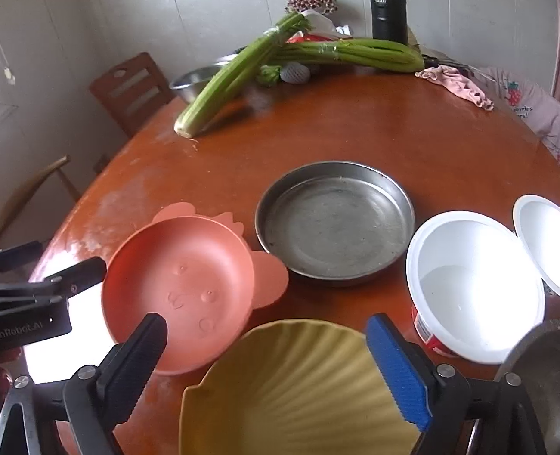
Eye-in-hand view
the yellow shell-shaped plate at 295,412 distance from point 278,332: 5.5 cm
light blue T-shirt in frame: nope
distance from camera to point 130,200: 32.7 cm
point 365,449 distance from viewpoint: 11.0 cm
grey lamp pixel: grey lamp not visible
round steel pan visible: yep
